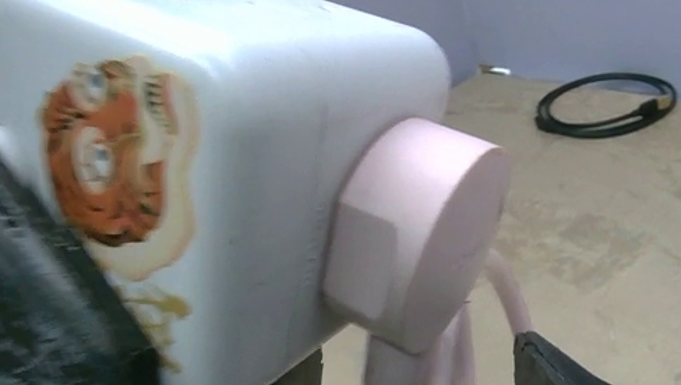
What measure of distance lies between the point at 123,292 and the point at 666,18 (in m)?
0.683

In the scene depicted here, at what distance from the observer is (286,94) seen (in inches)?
2.94

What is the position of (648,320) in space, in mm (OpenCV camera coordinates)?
(208, 86, 380)

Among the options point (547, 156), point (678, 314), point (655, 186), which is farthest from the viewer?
point (547, 156)

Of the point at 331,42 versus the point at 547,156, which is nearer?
the point at 331,42

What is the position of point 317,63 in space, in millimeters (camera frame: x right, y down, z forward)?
(-3, -16, 80)

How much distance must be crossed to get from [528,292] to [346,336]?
0.478 feet

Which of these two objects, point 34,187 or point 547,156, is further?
point 547,156

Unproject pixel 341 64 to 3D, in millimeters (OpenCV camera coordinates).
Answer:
(0, -17, 83)

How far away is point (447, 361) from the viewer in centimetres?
11.0

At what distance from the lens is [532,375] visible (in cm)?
11.3

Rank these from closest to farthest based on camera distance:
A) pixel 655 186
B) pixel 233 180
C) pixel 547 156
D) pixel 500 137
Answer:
pixel 233 180 → pixel 655 186 → pixel 547 156 → pixel 500 137

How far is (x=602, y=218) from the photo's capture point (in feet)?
1.596

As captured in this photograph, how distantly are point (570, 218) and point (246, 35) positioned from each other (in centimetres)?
47.7

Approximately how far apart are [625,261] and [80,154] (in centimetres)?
43.4

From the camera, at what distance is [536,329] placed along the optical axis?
1.346 feet

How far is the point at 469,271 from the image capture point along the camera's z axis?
9.8 cm

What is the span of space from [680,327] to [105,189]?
390 millimetres

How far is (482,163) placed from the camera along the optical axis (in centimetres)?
8.7

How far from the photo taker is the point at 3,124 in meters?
0.091

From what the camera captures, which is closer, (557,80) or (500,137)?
(500,137)

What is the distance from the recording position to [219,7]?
0.276 ft

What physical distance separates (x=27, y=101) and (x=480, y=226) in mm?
66
